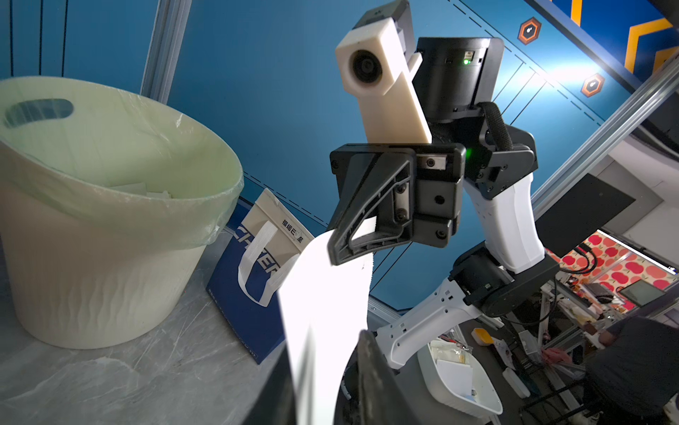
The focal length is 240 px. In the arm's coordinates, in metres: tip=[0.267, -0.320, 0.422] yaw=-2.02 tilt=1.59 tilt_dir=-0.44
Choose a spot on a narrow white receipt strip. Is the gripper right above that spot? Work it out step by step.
Narrow white receipt strip: pixel (324, 291)
Going straight down, the gripper lands at: (326, 350)
Error right in the image ~ -0.004 m
Error up in the image ~ 0.028 m
Image right, in the arm's axes = (cos(yaw), sin(yaw)) = (cos(-2.02), sin(-2.02)) = (-0.434, -0.901)
Image up, in the arm's axes = (-sin(yaw), cos(yaw)) = (0.901, -0.434)
Move = error right * image right + error up * image up = -0.004 * (-0.434, -0.901) + 0.028 * (0.901, -0.434) = (0.027, -0.009) m
Goal = tip + move = (0.267, -0.320) + (0.027, -0.009) = (0.294, -0.329) m
Length of the move = sqrt(0.027**2 + (-0.009)**2) = 0.028 m
Lined up (within 0.02 m)? 0.028 >= 0.02, so no
